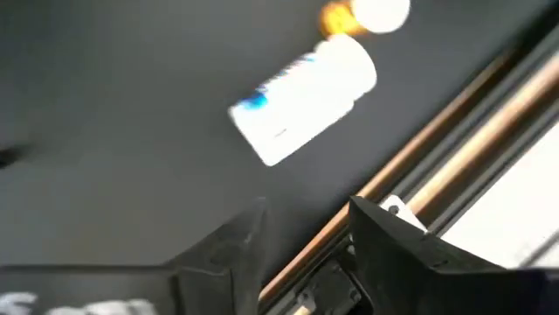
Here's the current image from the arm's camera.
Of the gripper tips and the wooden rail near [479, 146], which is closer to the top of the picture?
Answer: the wooden rail near [479, 146]
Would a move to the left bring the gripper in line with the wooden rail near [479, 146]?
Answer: no
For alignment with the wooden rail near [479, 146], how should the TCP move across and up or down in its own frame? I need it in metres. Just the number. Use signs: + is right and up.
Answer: 0.165, -0.021
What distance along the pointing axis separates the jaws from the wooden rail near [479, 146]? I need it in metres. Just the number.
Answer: 0.141
